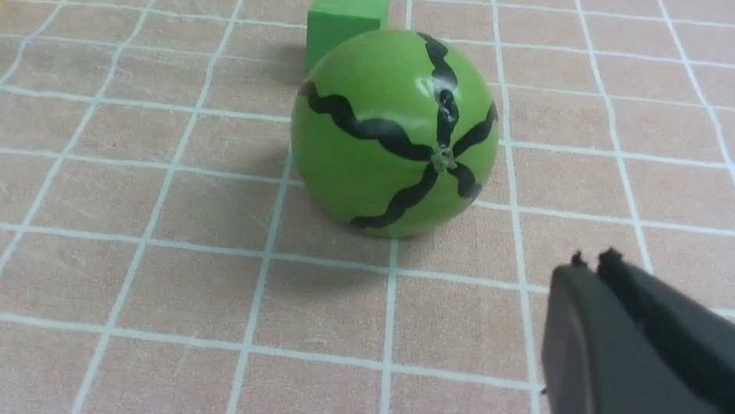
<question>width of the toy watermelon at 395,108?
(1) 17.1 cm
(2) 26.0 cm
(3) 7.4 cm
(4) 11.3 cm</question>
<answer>3</answer>
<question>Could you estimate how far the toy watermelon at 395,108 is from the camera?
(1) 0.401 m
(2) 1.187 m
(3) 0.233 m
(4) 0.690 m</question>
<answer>3</answer>
